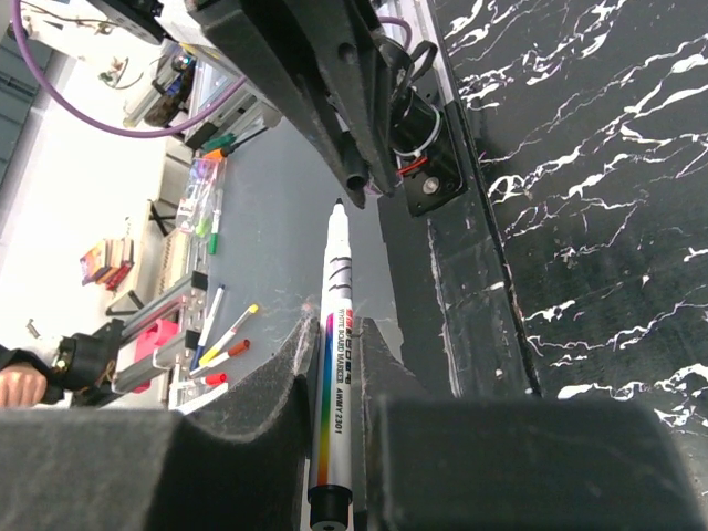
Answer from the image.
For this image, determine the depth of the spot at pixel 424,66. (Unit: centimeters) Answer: around 52.0 centimeters
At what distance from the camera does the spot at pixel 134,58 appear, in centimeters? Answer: around 125.7 centimeters
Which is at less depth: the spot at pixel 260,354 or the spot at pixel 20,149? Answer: the spot at pixel 260,354
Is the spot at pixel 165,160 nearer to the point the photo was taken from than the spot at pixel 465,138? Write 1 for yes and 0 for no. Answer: 0
